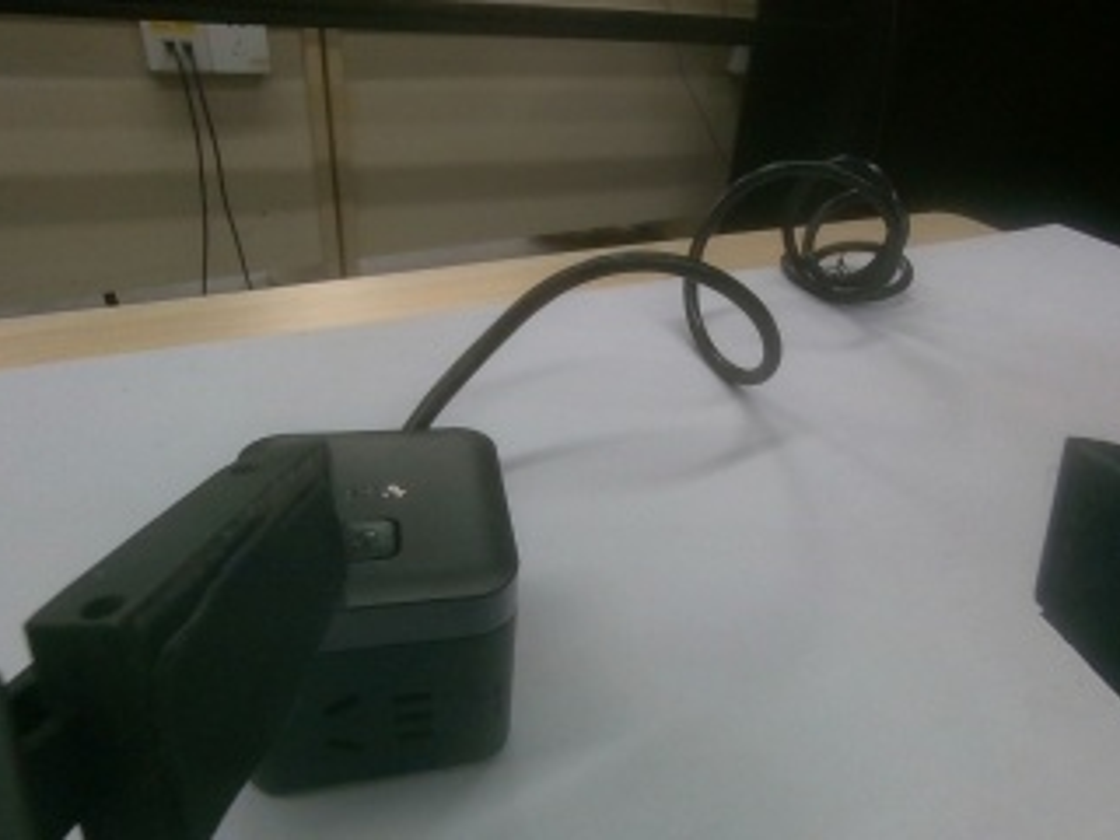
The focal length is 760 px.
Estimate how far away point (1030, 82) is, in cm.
106.0
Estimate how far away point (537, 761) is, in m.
0.18
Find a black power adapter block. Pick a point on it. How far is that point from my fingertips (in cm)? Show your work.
Where the fingertips would meet: at (677, 471), depth: about 11.4 cm
Black power adapter block: at (404, 694), depth: about 15.9 cm
Ahead = object depth - fingertip depth = 15.9 - 11.4 = 4.5 cm
Right of the fingertips: about -5.3 cm
Down from the fingertips: about 5.0 cm
Straight-line distance = sqrt(ahead^2 + right^2 + down^2) = sqrt(4.5^2 + (-5.3)^2 + 5.0^2) = 8.6 cm
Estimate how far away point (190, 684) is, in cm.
6.1
